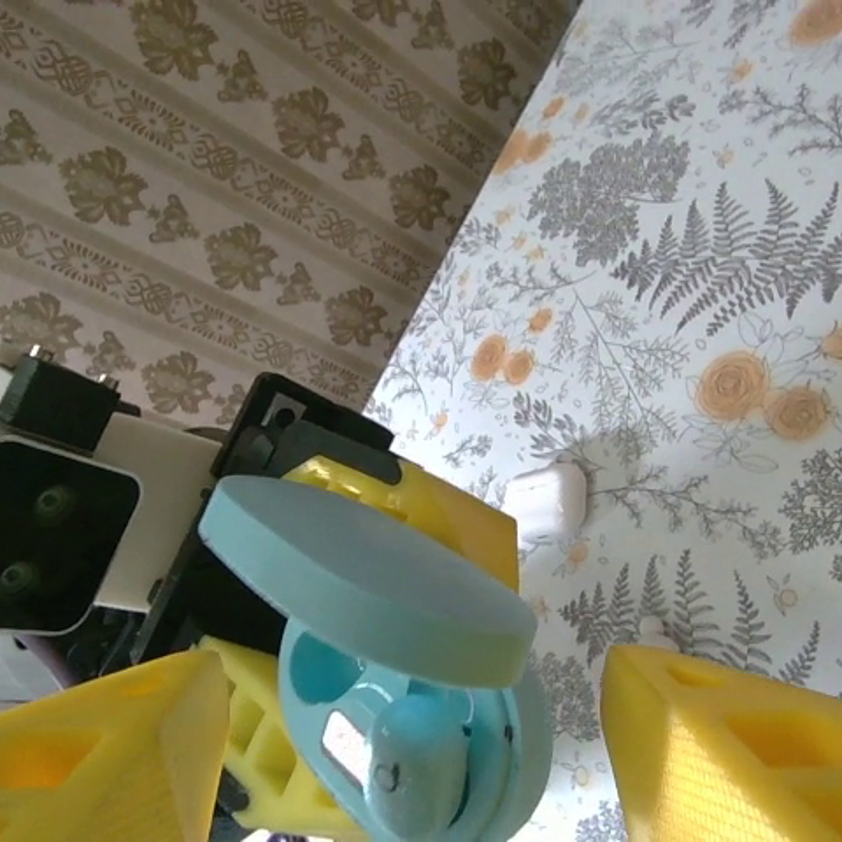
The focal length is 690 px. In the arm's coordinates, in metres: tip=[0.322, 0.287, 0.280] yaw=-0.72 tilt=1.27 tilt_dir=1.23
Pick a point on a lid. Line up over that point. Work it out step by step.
Lid: at (376, 588)
Spot straight below the gripper: (504, 701)
Error right in the picture: about 0.010 m, ignoring height (the point only appears left of the landing spot because of the viewpoint)
Error up in the picture: about 0.007 m
Picture right, in the arm's axes = (cos(yaw), sin(yaw)) = (cos(-0.72), sin(-0.72)) = (0.752, -0.659)
Picture up, in the arm's axes = (-sin(yaw), cos(yaw)) = (0.659, 0.752)
Move = error right * picture right + error up * picture up = 0.010 * (0.752, -0.659) + 0.007 * (0.659, 0.752) = (0.012, -0.001) m
New position = tip + move = (0.322, 0.287) + (0.012, -0.001) = (0.334, 0.286) m
Length of the move = sqrt(0.012^2 + (-0.001)^2) = 0.012 m
Already lined up (within 0.02 m)? 0.012 < 0.02, so yes
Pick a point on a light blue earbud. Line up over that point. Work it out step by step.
Light blue earbud: at (420, 744)
Spot straight below the gripper: (504, 701)
Error right in the picture: about -0.011 m
Error up in the picture: about -0.004 m
Picture right, in the arm's axes = (cos(yaw), sin(yaw)) = (cos(-0.72), sin(-0.72)) = (0.752, -0.659)
Picture up, in the arm's axes = (-sin(yaw), cos(yaw)) = (0.659, 0.752)
Move = error right * picture right + error up * picture up = -0.011 * (0.752, -0.659) + (-0.004) * (0.659, 0.752) = (-0.011, 0.004) m
New position = tip + move = (0.322, 0.287) + (-0.011, 0.004) = (0.311, 0.291) m
Length of the move = sqrt((-0.011)^2 + 0.004^2) = 0.012 m
Already lined up (within 0.02 m)? 0.012 < 0.02, so yes
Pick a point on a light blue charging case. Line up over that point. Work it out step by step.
Light blue charging case: at (411, 700)
Spot straight below the gripper: (504, 701)
Error right in the picture: about -0.013 m
Error up in the picture: about 0.003 m
Picture right, in the arm's axes = (cos(yaw), sin(yaw)) = (cos(-0.72), sin(-0.72)) = (0.752, -0.659)
Picture up, in the arm's axes = (-sin(yaw), cos(yaw)) = (0.659, 0.752)
Move = error right * picture right + error up * picture up = -0.013 * (0.752, -0.659) + 0.003 * (0.659, 0.752) = (-0.008, 0.011) m
New position = tip + move = (0.322, 0.287) + (-0.008, 0.011) = (0.314, 0.298) m
Length of the move = sqrt((-0.008)^2 + 0.011^2) = 0.014 m
Already lined up (within 0.02 m)? 0.014 < 0.02, so yes
